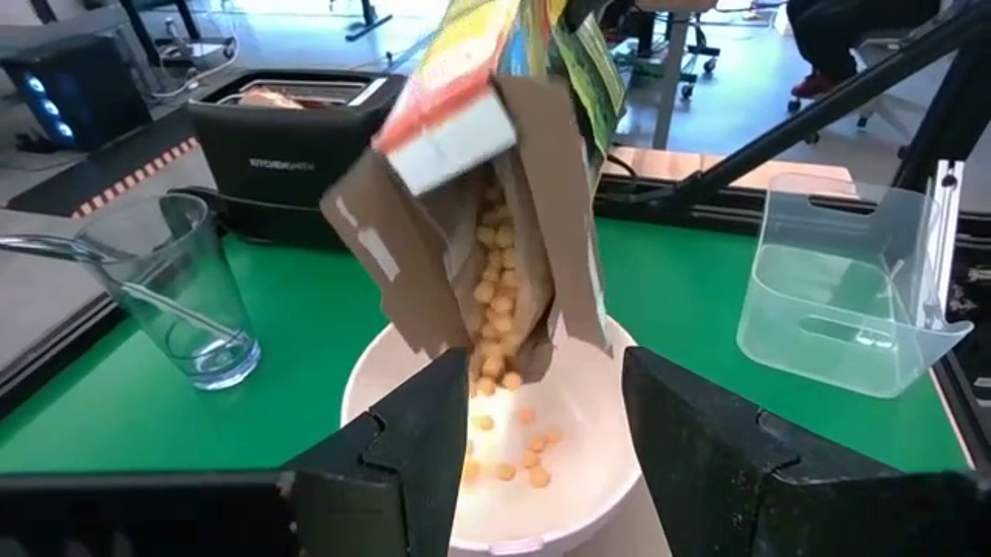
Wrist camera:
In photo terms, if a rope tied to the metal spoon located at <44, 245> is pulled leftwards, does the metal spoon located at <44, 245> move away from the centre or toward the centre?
away from the centre
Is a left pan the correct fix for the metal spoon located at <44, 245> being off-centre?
yes
